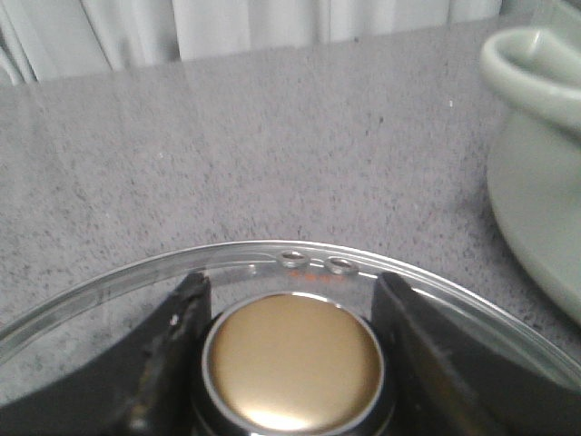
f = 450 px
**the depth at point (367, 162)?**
Approx. 329 mm

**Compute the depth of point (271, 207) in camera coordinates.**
Approx. 294 mm

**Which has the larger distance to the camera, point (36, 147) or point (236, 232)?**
Point (36, 147)

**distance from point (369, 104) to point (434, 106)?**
Approx. 56 mm

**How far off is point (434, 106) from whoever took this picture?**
Approx. 392 mm

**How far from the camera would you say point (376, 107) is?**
Approx. 397 mm

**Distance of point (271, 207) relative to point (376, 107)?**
Approx. 160 mm

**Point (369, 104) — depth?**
Approx. 402 mm

